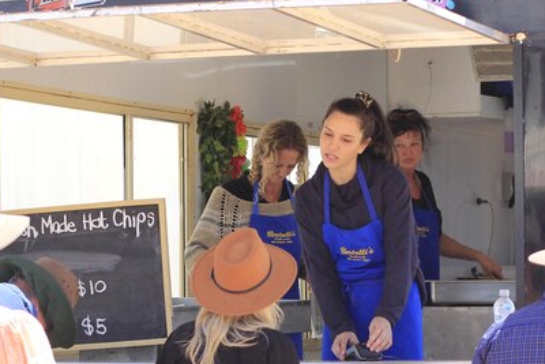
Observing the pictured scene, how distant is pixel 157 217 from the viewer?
640 cm

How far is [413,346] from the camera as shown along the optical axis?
5.65 meters

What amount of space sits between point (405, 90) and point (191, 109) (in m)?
1.36

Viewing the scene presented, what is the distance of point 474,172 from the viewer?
359 inches

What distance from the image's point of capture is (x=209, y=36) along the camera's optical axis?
553 centimetres

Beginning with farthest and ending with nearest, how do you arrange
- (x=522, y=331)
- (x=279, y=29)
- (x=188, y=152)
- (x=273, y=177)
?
(x=188, y=152), (x=273, y=177), (x=279, y=29), (x=522, y=331)

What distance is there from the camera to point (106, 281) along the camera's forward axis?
251 inches

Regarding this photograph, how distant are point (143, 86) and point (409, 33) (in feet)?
8.78

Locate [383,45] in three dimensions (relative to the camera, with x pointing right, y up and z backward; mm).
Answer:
(384, 471, -5600)

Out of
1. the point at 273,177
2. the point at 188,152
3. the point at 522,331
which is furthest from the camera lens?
the point at 188,152

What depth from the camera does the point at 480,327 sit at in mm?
6948

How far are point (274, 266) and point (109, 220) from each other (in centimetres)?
179

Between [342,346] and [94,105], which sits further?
[94,105]

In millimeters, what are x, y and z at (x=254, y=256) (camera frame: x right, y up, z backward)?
(-55, -222, -4789)

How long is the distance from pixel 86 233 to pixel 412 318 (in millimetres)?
1505

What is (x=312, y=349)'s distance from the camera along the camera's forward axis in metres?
7.70

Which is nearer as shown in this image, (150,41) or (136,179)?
(150,41)

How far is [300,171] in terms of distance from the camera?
7.83m

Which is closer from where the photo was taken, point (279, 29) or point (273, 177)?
point (279, 29)

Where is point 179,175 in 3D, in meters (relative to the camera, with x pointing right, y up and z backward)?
(-0.48, 0.03, -8.28)

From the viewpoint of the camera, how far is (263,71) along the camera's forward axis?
28.4ft

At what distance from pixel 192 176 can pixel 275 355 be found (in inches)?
146

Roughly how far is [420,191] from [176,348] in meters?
2.88
